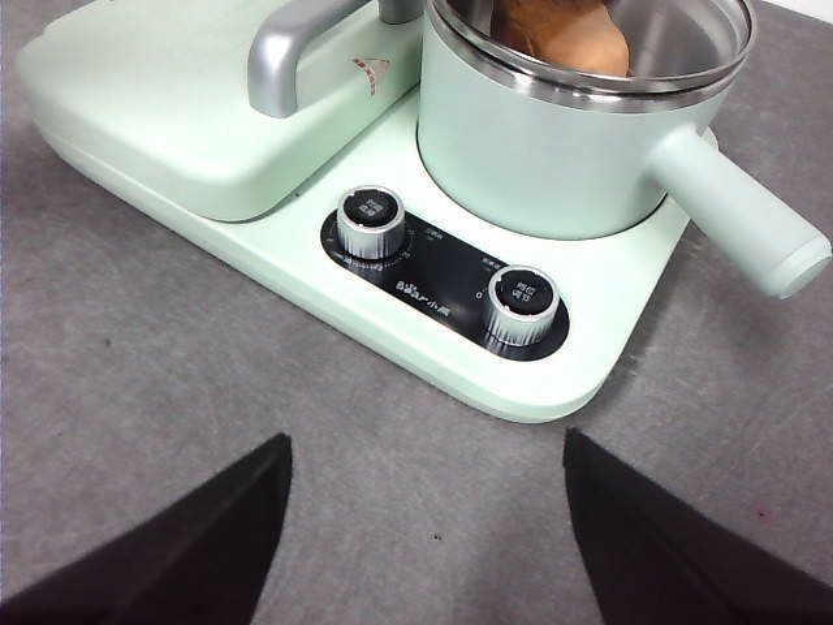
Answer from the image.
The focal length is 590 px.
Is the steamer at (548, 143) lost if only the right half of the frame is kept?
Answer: no
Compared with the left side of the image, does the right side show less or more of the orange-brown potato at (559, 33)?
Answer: more
